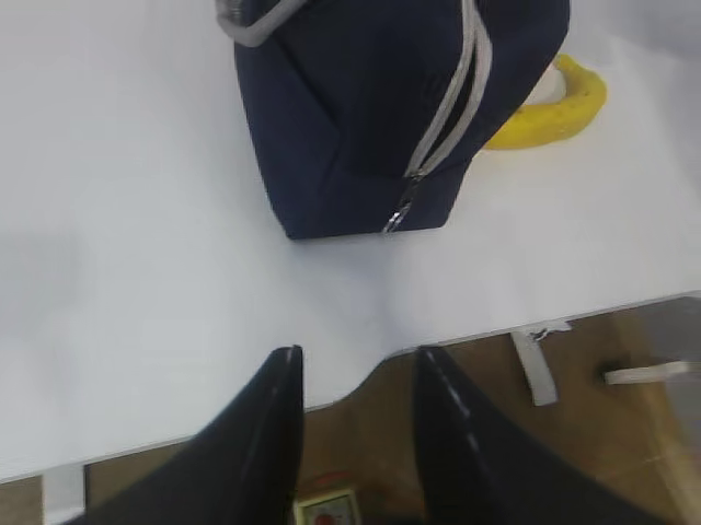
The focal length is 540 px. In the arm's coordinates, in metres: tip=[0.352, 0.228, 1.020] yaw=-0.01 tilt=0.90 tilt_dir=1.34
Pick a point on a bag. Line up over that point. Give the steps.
Bag: pixel (383, 97)
Spot straight below the gripper: (246, 494)
Offset right in the picture ≈ 0.039 m
Offset up in the picture ≈ 0.184 m
Picture right, in the arm's axes = (cos(yaw), sin(yaw)) = (cos(-0.01), sin(-0.01)) = (1.000, -0.010)
Picture up, in the arm's axes = (-sin(yaw), cos(yaw)) = (0.010, 1.000)
Move = offset right * picture right + offset up * picture up = 0.039 * (1.000, -0.010) + 0.184 * (0.010, 1.000) = (0.041, 0.184) m
Goal = tip + move = (0.352, 0.228) + (0.041, 0.184) = (0.393, 0.412) m
Distance to move = sqrt(0.041^2 + 0.184^2) = 0.189 m
Lined up already (within 0.02 m)? 0.189 >= 0.02, so no
